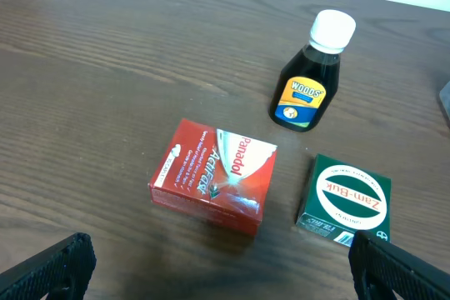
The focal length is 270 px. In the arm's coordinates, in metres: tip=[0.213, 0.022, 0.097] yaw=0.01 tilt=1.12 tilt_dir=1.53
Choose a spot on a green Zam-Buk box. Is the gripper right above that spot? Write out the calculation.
Green Zam-Buk box: pixel (345, 207)
Spot straight below the gripper: (195, 299)
Gap right in the image ≈ 0.111 m
Gap up in the image ≈ 0.061 m
Image right, in the arm's axes = (cos(yaw), sin(yaw)) = (cos(0.01), sin(0.01)) = (1.000, 0.010)
Image up, in the arm's axes = (-sin(yaw), cos(yaw)) = (-0.010, 1.000)
Move = gap right * image right + gap up * image up = 0.111 * (1.000, 0.010) + 0.061 * (-0.010, 1.000) = (0.110, 0.062) m
New position = tip + move = (0.213, 0.022) + (0.110, 0.062) = (0.323, 0.084) m
Distance to move = sqrt(0.110^2 + 0.062^2) = 0.126 m
Lined up (within 0.02 m)? 0.126 >= 0.02, so no
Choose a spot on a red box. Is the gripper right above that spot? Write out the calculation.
Red box: pixel (210, 180)
Spot straight below the gripper: (195, 299)
Gap right in the image ≈ 0.006 m
Gap up in the image ≈ 0.075 m
Image right, in the arm's axes = (cos(yaw), sin(yaw)) = (cos(0.01), sin(0.01)) = (1.000, 0.010)
Image up, in the arm's axes = (-sin(yaw), cos(yaw)) = (-0.010, 1.000)
Move = gap right * image right + gap up * image up = 0.006 * (1.000, 0.010) + 0.075 * (-0.010, 1.000) = (0.005, 0.075) m
New position = tip + move = (0.213, 0.022) + (0.005, 0.075) = (0.218, 0.097) m
Distance to move = sqrt(0.005^2 + 0.075^2) = 0.075 m
Lined up (within 0.02 m)? 0.075 >= 0.02, so no
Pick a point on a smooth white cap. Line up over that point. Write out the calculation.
Smooth white cap: pixel (334, 24)
Spot straight below the gripper: (195, 299)
Gap right in the image ≈ 0.090 m
Gap up in the image ≈ 0.168 m
Image right, in the arm's axes = (cos(yaw), sin(yaw)) = (cos(0.01), sin(0.01)) = (1.000, 0.010)
Image up, in the arm's axes = (-sin(yaw), cos(yaw)) = (-0.010, 1.000)
Move = gap right * image right + gap up * image up = 0.090 * (1.000, 0.010) + 0.168 * (-0.010, 1.000) = (0.088, 0.169) m
New position = tip + move = (0.213, 0.022) + (0.088, 0.169) = (0.301, 0.191) m
Distance to move = sqrt(0.088^2 + 0.169^2) = 0.191 m
Lined up already (within 0.02 m)? 0.191 >= 0.02, so no
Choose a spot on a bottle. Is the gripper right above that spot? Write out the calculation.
Bottle: pixel (307, 86)
Spot straight below the gripper: (195, 299)
Gap right in the image ≈ 0.087 m
Gap up in the image ≈ 0.159 m
Image right, in the arm's axes = (cos(yaw), sin(yaw)) = (cos(0.01), sin(0.01)) = (1.000, 0.010)
Image up, in the arm's axes = (-sin(yaw), cos(yaw)) = (-0.010, 1.000)
Move = gap right * image right + gap up * image up = 0.087 * (1.000, 0.010) + 0.159 * (-0.010, 1.000) = (0.085, 0.160) m
New position = tip + move = (0.213, 0.022) + (0.085, 0.160) = (0.298, 0.182) m
Distance to move = sqrt(0.085^2 + 0.160^2) = 0.181 m
Lined up (within 0.02 m)? 0.181 >= 0.02, so no
